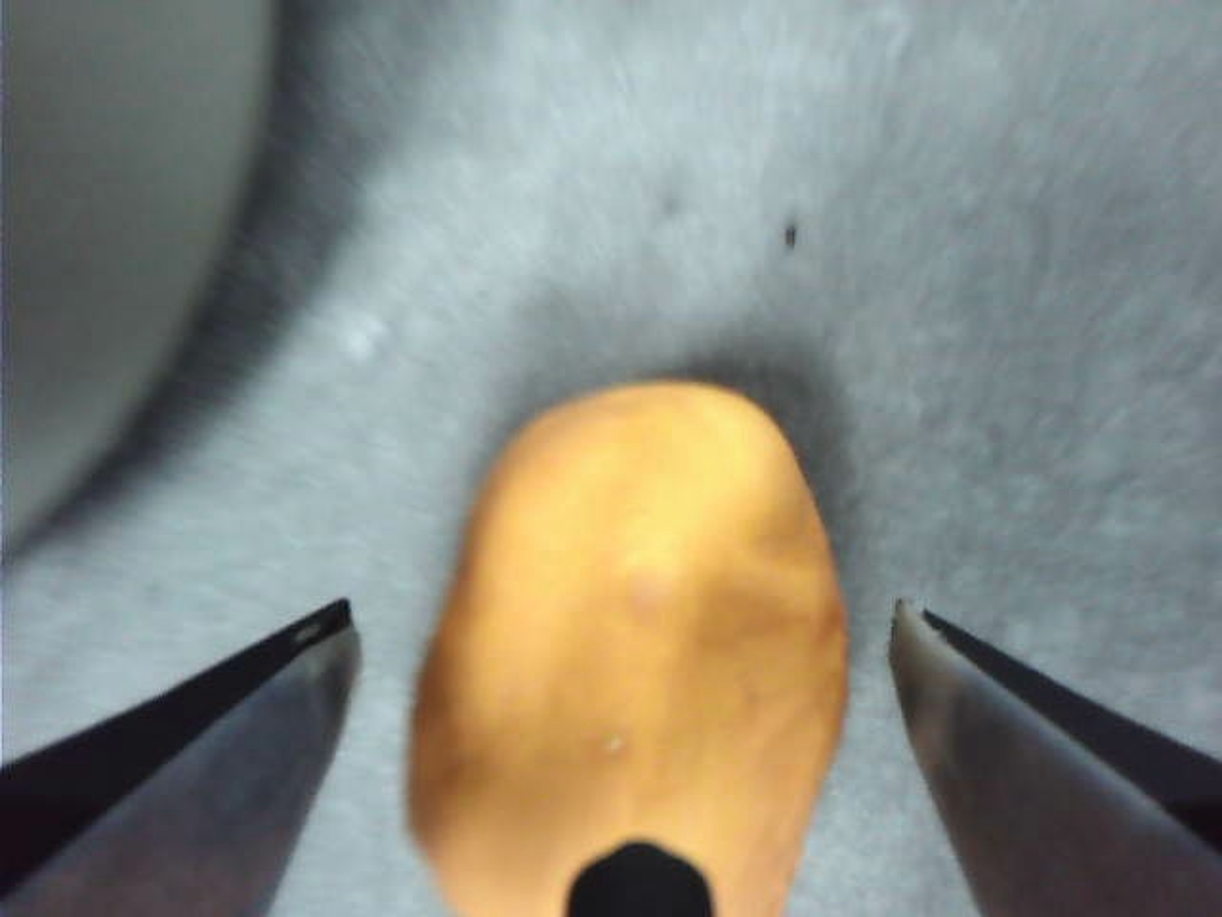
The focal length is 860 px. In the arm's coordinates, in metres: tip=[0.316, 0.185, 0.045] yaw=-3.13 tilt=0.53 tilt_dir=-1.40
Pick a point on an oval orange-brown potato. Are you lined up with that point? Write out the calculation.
Oval orange-brown potato: pixel (634, 673)
Where the gripper would land: (625, 622)
Error right in the image ≈ 0.004 m
Error up in the image ≈ -0.005 m
Image right, in the arm's axes = (cos(yaw), sin(yaw)) = (cos(-3.13), sin(-3.13)) = (-1.000, -0.012)
Image up, in the arm's axes = (-sin(yaw), cos(yaw)) = (0.012, -1.000)
Move = error right × image right + error up × image up = 0.004 × (-1.000, -0.012) + (-0.005) × (0.012, -1.000) = (-0.004, 0.005) m
Goal = tip + move = (0.316, 0.185) + (-0.004, 0.005) = (0.312, 0.190) m
Length of the move = √((-0.004)² + 0.005²) = 0.006 m
Lined up (within 0.02 m)? 0.006 < 0.02, so yes
